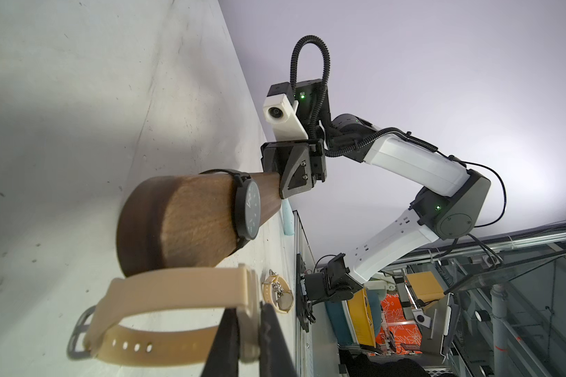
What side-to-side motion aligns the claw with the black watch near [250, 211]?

left: 1 mm

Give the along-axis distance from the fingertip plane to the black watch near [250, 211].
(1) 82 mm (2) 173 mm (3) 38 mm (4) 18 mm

1

